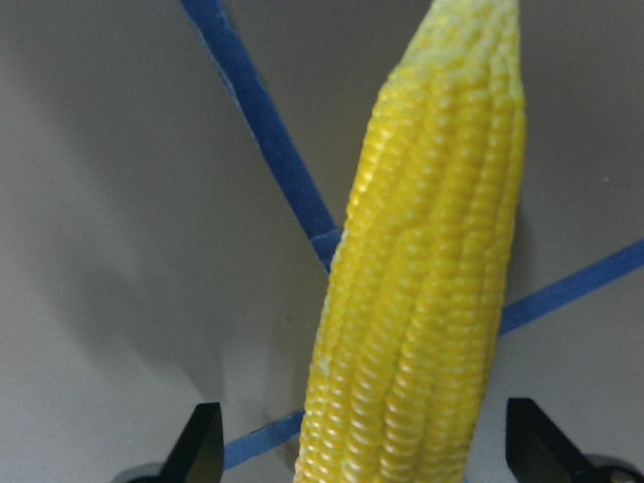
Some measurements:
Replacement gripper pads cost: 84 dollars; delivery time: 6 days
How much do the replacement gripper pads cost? The replacement gripper pads cost 84 dollars.
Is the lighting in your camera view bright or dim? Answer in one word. Dim
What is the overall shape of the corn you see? It is long and roughly cylindrical, tapering toward one end.
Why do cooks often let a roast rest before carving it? Resting lets the meat hold on to more of its juices when it is cut.
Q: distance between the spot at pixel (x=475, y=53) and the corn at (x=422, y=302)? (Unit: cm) 6.0 cm
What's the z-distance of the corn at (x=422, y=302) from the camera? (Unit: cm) 11.6 cm
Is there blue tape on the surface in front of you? Yes, there is.
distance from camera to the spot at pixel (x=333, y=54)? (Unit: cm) 13.6 cm
